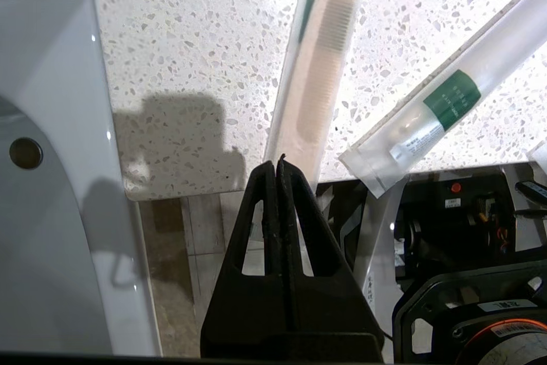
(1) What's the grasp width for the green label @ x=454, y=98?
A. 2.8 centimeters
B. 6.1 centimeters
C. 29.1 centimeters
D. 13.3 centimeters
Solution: A.
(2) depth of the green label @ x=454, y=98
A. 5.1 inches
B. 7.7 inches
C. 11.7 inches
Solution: B.
